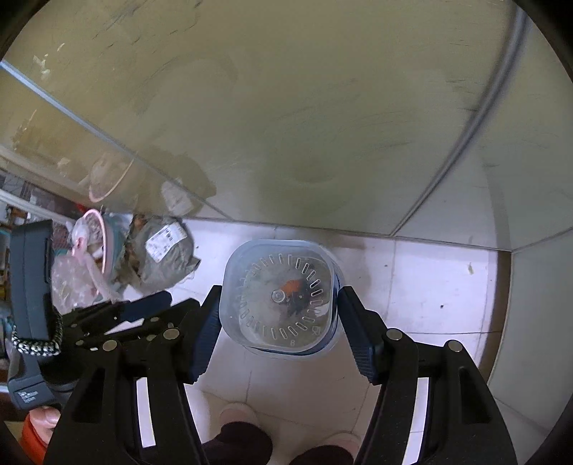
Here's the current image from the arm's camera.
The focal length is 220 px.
What's the distance to the spot at column 109, row 345 from the camera position? A rough figure will do. Write numbers in words.

fifty-six millimetres

How far is the spot at column 215, row 155 from where the picture was taken? A rough figure will do. Write numbers in words.

two hundred two millimetres

Next: the spot at column 330, row 219 or the spot at column 125, row 259, which is closer to the camera?

the spot at column 330, row 219

distance camera the spot at column 288, row 334
A rough figure will do. Write numbers in words.

one hundred nine millimetres

How far is the spot at column 333, row 411 to the spot at column 109, row 345? A rough figure will do. Write numbers in words.

five hundred sixty-eight millimetres

